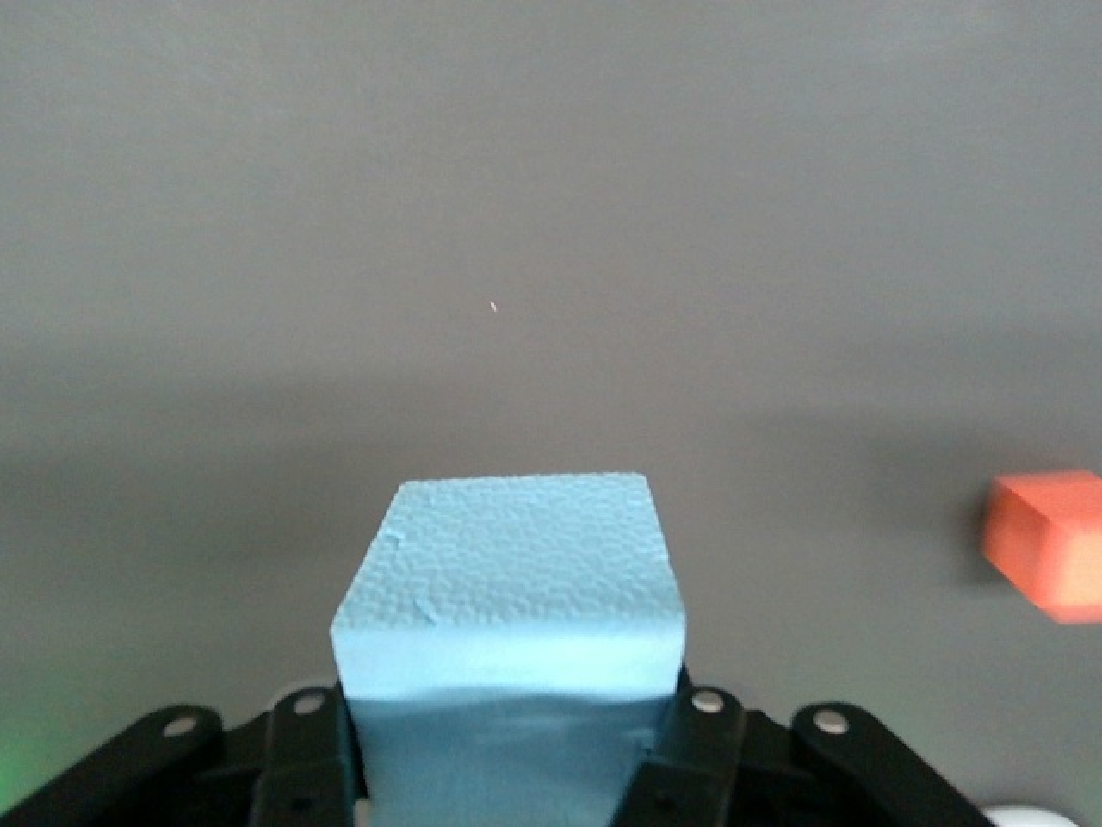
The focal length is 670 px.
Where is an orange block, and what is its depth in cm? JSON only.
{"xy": [1042, 538], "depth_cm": 39.8}
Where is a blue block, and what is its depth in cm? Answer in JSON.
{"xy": [507, 633], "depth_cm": 10.5}
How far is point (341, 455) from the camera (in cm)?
44.8
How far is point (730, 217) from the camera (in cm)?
38.4
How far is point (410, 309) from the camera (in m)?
0.410
